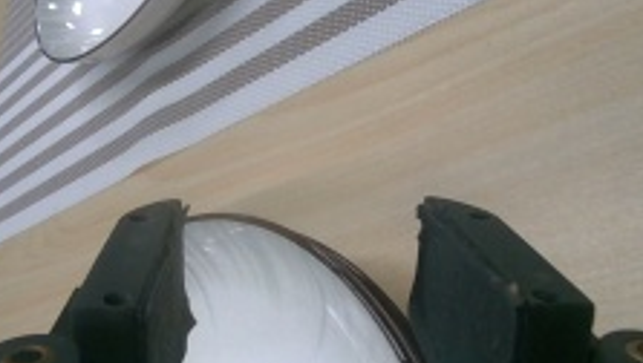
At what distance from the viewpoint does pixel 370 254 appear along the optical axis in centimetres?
19.1

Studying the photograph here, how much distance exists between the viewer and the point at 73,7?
34.2 cm

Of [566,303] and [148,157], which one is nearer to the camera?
[566,303]

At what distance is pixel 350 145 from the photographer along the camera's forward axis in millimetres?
208

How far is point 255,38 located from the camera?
25.6cm

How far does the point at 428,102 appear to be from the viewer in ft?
0.633

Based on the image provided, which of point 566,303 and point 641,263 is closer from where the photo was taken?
point 566,303

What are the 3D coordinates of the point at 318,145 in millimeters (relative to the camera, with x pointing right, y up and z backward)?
(-2, 12, -218)

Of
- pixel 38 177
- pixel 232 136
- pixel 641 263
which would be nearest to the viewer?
pixel 641 263

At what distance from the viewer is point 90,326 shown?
70 millimetres

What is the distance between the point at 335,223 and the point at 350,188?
0.012 metres

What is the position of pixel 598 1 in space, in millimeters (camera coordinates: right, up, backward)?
(69, 45, -168)

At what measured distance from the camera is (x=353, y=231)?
197 millimetres

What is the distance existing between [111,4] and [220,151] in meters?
0.151

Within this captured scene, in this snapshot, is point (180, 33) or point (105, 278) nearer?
point (105, 278)

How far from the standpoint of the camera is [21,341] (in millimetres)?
69

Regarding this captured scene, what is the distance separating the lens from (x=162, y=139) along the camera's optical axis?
282mm

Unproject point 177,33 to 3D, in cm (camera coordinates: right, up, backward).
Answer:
(-7.0, 7.2, -29.8)

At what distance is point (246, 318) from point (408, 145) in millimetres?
71

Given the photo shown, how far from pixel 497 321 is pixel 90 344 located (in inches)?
1.85

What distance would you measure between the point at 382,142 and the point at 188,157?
101 mm

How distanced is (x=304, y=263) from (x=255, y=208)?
7.1 centimetres

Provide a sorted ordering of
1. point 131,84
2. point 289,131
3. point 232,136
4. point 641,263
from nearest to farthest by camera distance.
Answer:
1. point 641,263
2. point 289,131
3. point 232,136
4. point 131,84
